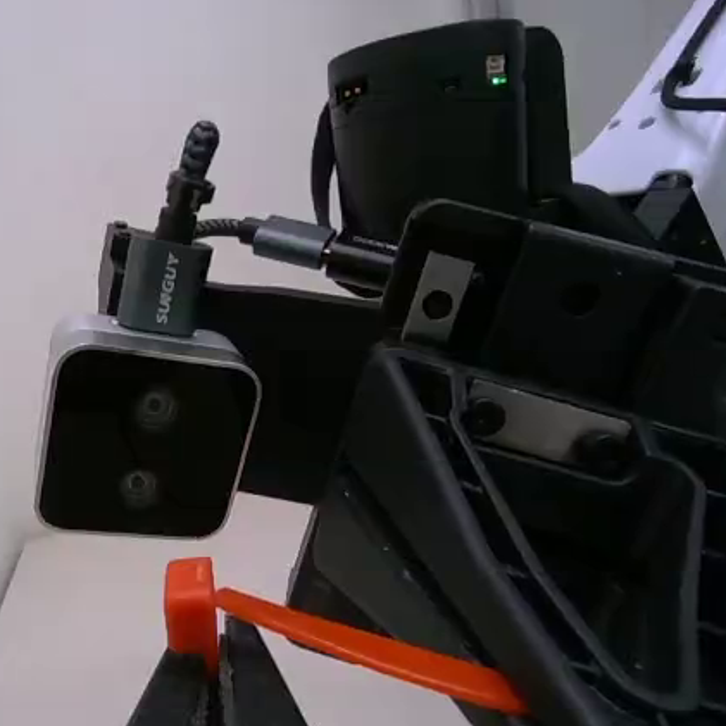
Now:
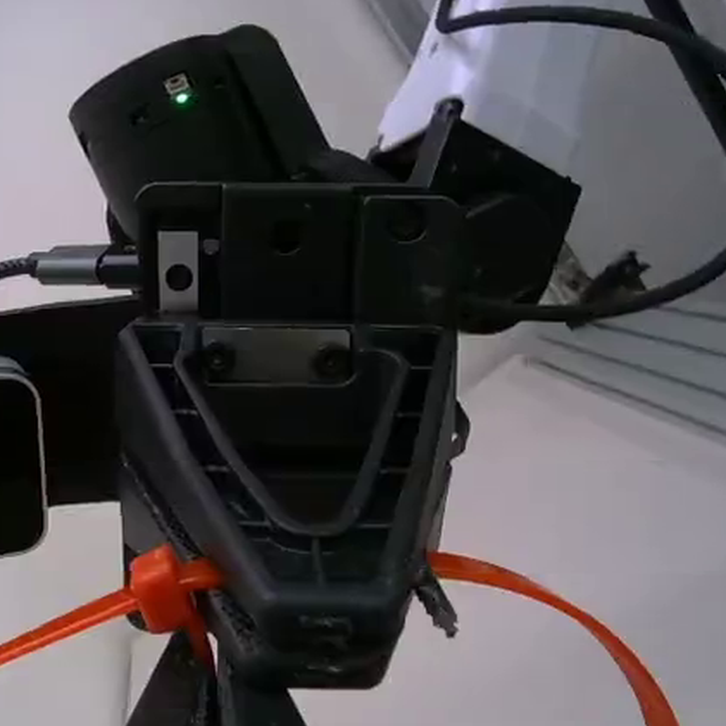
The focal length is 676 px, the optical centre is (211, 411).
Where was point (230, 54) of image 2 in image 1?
moved
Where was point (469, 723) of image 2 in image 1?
[327, 705]
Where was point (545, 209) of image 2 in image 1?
moved
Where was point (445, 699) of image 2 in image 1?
[312, 680]
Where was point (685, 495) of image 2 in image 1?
hidden
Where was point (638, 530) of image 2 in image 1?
hidden
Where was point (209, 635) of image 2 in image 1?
on the gripper
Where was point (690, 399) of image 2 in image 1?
hidden
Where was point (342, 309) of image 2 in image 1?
moved
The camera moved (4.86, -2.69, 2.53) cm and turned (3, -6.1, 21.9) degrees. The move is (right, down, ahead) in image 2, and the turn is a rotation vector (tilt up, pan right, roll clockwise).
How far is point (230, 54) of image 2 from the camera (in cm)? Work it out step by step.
Match in image 1: it moved, so can't triangulate
Depth by eye ≈ 21.0 cm
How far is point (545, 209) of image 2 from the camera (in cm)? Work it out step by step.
Match in image 1: it moved, so can't triangulate
Depth by eye ≈ 22.9 cm
